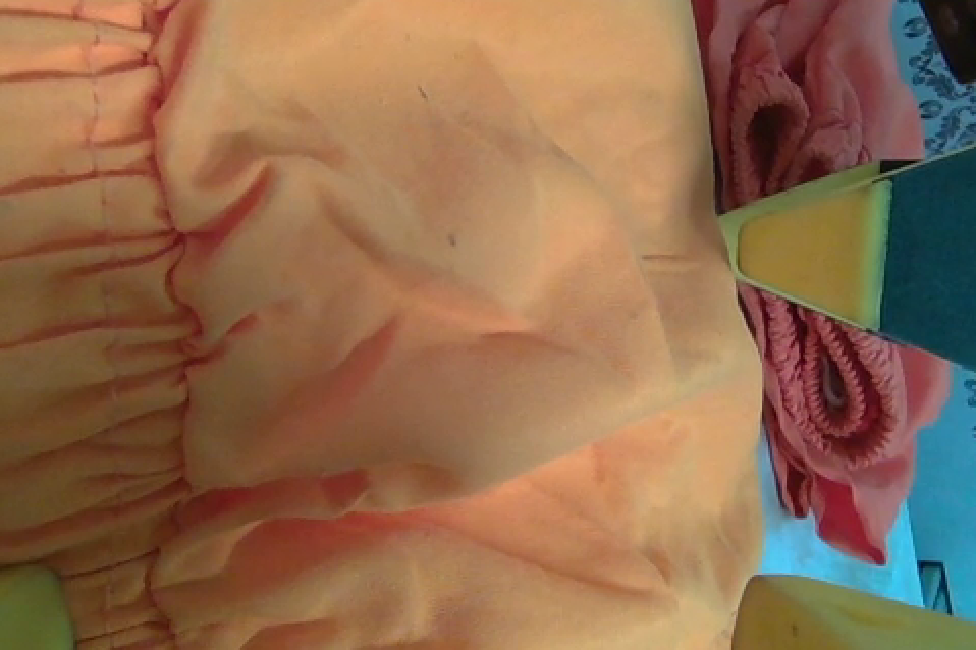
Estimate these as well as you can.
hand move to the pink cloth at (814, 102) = 7.0 in right, 0.2 in up and 10.8 in forward
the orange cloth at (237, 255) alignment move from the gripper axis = 0.8 in left and 1.4 in up
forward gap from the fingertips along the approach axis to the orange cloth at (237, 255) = 1.0 in
